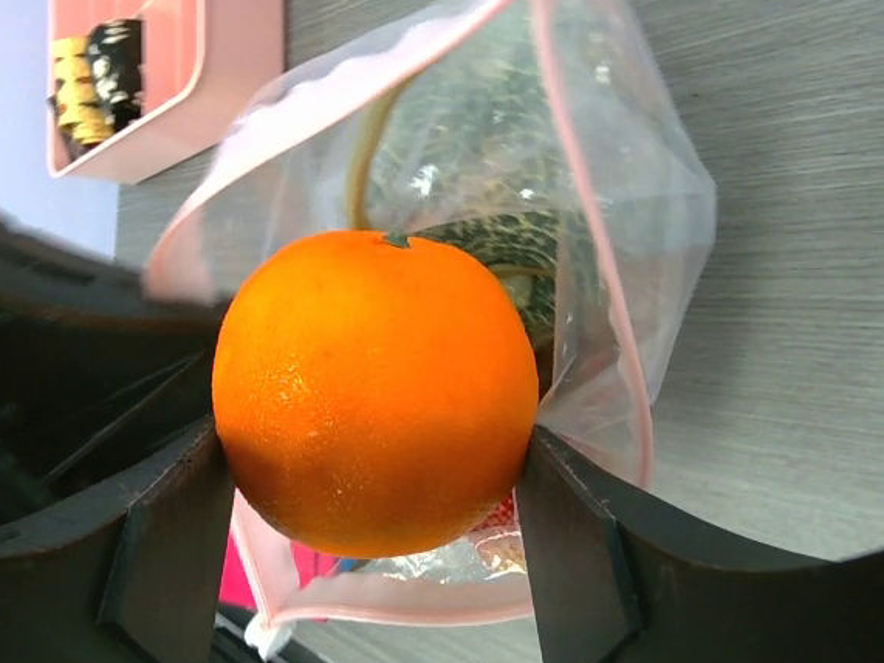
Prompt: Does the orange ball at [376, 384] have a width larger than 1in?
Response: yes

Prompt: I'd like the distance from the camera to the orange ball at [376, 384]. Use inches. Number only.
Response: 4.5

